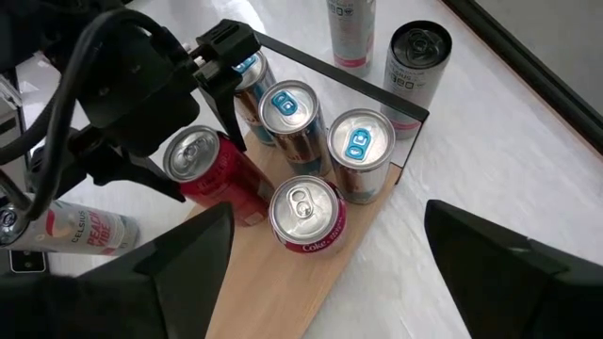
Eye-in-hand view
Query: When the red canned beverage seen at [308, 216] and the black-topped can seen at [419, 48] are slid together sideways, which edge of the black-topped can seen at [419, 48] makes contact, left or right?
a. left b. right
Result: a
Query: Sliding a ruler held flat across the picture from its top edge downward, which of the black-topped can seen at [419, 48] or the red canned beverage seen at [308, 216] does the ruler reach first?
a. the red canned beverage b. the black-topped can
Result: b
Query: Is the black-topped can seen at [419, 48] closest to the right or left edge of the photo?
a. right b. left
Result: a
